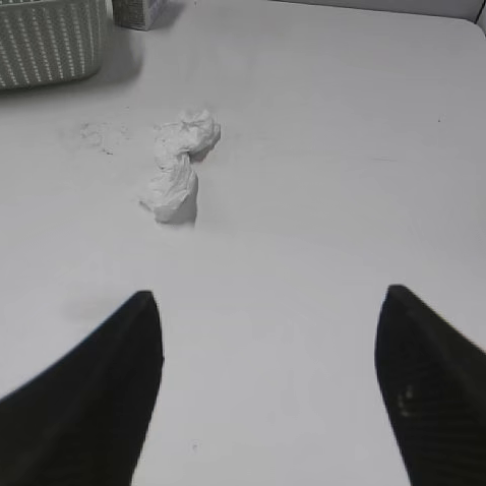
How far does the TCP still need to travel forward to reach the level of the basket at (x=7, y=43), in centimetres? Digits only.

37.8

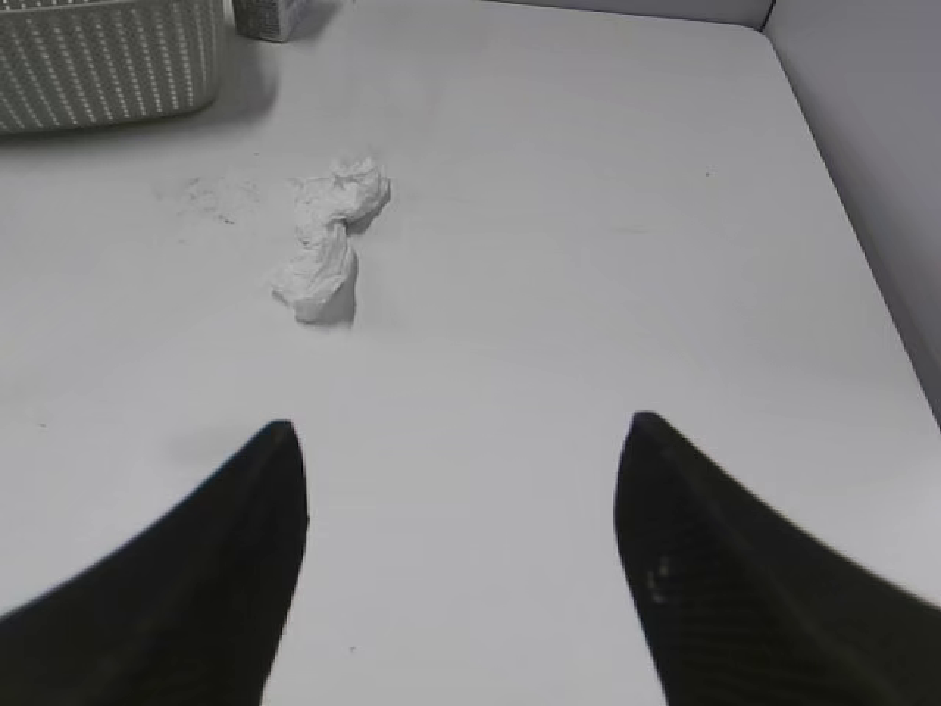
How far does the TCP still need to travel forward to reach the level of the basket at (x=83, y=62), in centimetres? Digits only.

37.7

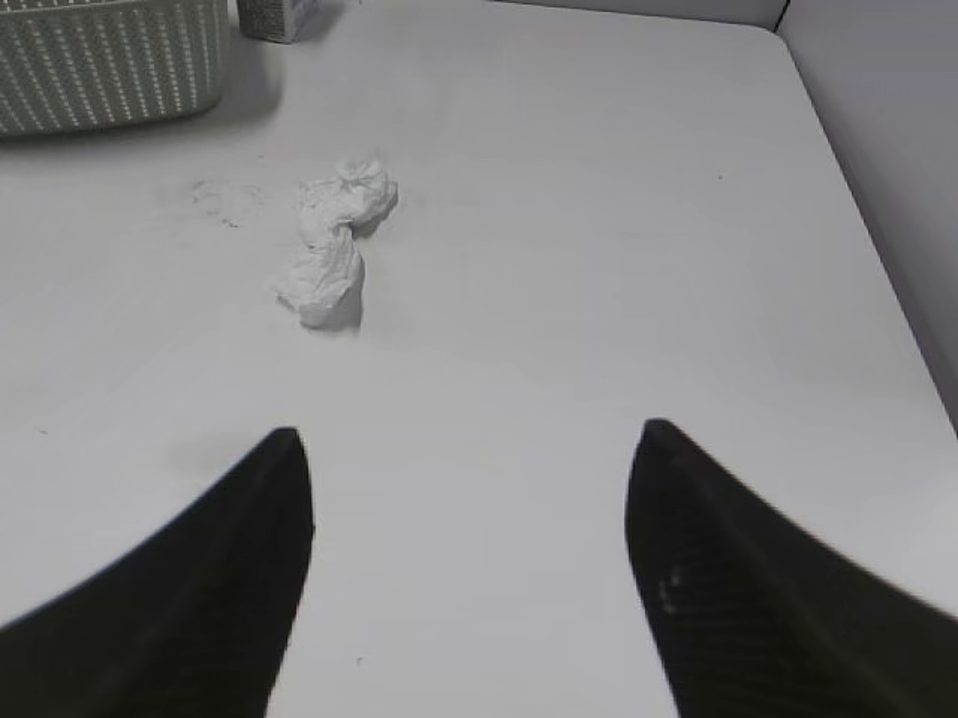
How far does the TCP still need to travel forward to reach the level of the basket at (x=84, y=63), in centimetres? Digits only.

37.7

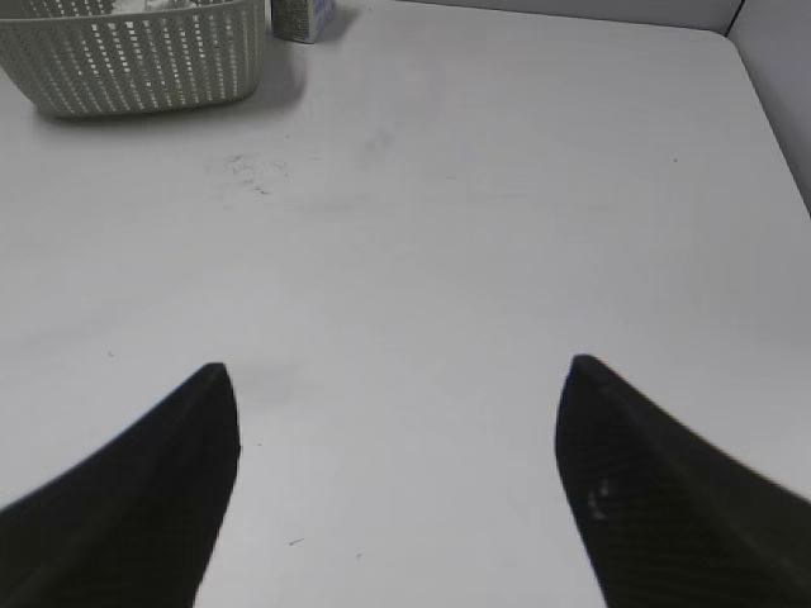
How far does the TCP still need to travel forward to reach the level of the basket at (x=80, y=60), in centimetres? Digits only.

38.1

